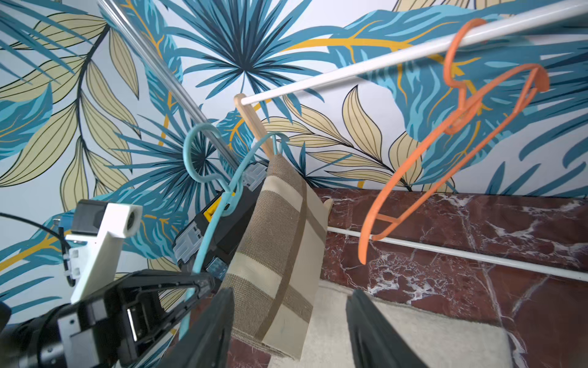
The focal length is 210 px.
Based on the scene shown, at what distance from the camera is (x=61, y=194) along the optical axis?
50.8 cm

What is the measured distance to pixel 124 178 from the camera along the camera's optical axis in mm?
612

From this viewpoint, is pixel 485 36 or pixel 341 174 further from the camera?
pixel 341 174

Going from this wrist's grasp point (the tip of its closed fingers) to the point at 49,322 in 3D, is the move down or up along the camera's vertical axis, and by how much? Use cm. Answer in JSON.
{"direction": "down", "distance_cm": 6.4}

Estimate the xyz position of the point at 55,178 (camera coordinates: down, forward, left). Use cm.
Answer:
(-0.5, 49.9, 56.8)

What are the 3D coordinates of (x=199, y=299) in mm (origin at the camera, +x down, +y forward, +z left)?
(116, 218, 95)

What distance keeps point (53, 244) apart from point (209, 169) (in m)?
0.465

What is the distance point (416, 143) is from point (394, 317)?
0.384 m

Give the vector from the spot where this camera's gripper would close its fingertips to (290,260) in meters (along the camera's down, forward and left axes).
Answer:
(0.078, 0.264, -0.001)

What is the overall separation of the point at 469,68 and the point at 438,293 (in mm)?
428

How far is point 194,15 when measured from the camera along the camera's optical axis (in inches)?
20.69

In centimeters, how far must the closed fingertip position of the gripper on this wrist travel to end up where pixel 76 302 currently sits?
19.7

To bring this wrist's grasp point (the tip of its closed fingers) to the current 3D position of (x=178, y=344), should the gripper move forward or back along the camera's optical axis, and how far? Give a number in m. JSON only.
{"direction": "back", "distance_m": 0.032}

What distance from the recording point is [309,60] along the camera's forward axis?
49.3 centimetres

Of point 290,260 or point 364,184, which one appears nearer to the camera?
point 290,260

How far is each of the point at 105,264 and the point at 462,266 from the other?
0.630m

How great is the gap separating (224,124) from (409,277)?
732 millimetres

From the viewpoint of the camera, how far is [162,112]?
2.287 ft

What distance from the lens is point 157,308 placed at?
0.215 meters

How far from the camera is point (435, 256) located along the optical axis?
1.614 feet

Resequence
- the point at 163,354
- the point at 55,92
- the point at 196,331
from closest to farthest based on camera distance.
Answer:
1. the point at 196,331
2. the point at 55,92
3. the point at 163,354

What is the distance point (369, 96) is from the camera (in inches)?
19.45

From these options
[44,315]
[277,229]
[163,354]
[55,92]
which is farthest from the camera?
[163,354]

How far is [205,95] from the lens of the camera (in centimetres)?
70.8

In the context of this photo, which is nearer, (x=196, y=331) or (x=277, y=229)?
(x=196, y=331)

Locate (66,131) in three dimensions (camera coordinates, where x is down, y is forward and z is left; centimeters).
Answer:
(-11.6, 51.5, 55.6)

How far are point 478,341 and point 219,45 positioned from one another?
0.823 m
